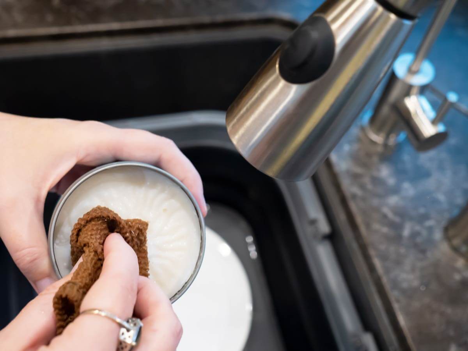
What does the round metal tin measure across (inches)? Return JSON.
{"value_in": 3.3}
